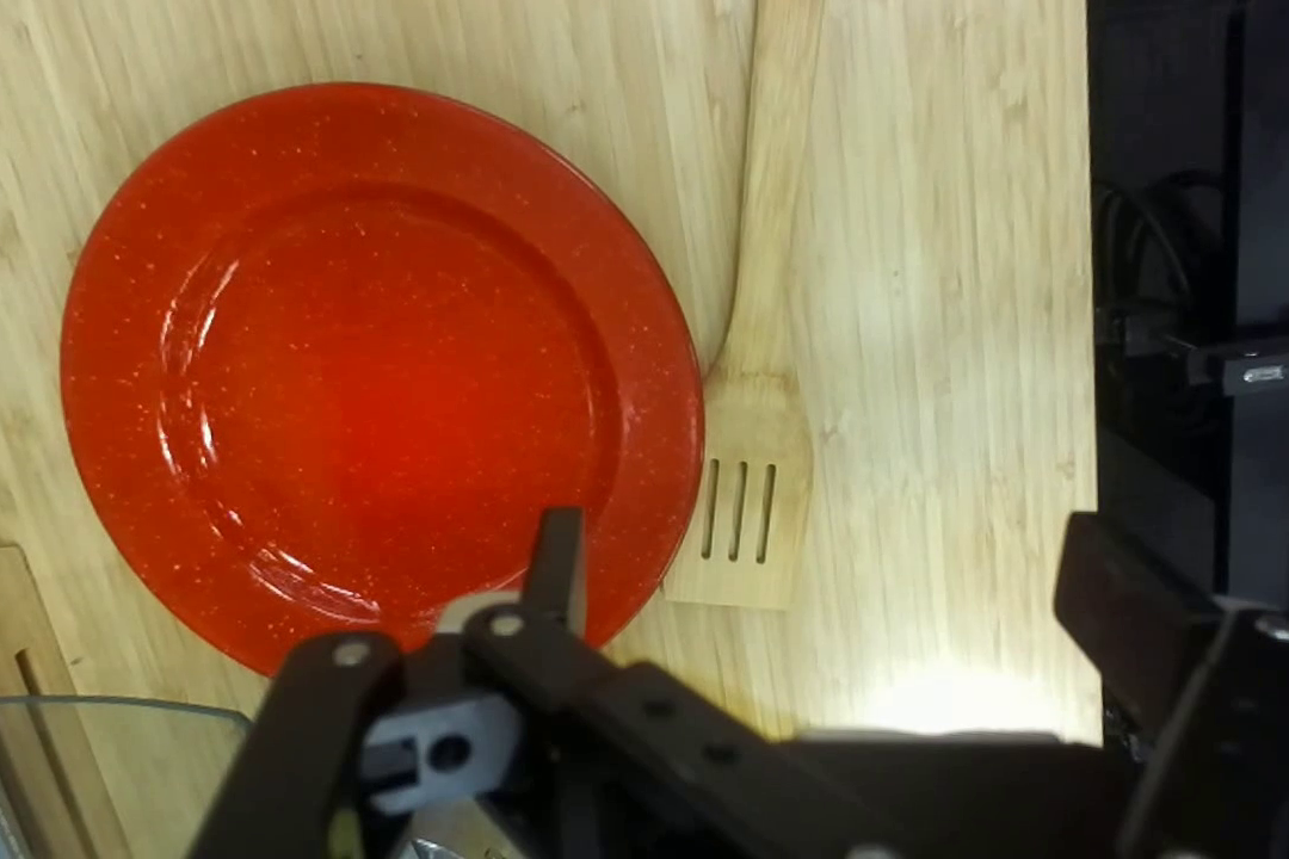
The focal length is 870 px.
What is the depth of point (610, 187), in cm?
34.0
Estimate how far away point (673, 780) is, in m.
0.081
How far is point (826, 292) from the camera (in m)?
0.346
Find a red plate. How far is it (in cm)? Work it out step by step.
Location: (380, 369)
Endpoints: (61, 402), (693, 344)
Size in the image = √((693 − 61)² + (402 − 344)²) = 635 px
Actual size ≈ 25.8 cm
Depth = focal length × actual size ÷ size in the image = 870 × 25.8 ÷ 635 = 35.3 cm
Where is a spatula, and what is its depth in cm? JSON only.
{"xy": [757, 347], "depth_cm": 35.1}
